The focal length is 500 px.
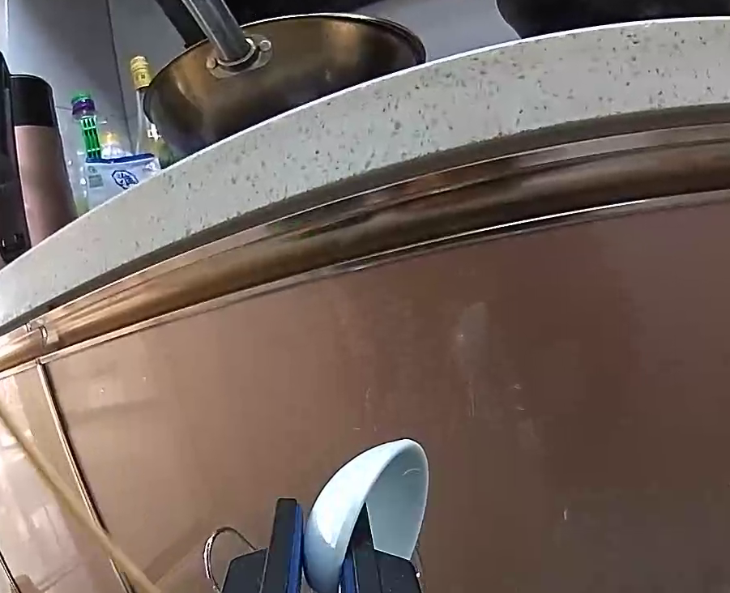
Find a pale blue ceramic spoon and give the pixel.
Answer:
[373,506]

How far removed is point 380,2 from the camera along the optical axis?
768mm

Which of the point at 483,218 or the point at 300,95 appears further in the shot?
the point at 300,95

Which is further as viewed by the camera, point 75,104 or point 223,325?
point 75,104

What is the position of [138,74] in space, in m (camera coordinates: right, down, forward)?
(-0.334, -0.359, 0.665)

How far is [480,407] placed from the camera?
0.230m

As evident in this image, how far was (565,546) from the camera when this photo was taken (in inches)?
8.79

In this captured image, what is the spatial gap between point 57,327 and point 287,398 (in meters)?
0.191

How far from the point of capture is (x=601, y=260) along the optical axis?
204mm

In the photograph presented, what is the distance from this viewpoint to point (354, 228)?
23.5 centimetres

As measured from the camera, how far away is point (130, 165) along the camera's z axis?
594 millimetres

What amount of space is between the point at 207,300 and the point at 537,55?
210 mm

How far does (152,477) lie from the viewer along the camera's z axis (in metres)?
0.303

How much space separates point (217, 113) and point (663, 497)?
48.7 centimetres

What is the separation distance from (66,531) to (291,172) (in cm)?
37.1

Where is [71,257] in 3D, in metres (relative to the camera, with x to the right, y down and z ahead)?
(-0.192, -0.033, 0.291)

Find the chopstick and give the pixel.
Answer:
(25, 441)

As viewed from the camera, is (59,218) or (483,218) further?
(59,218)

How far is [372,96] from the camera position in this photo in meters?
0.218
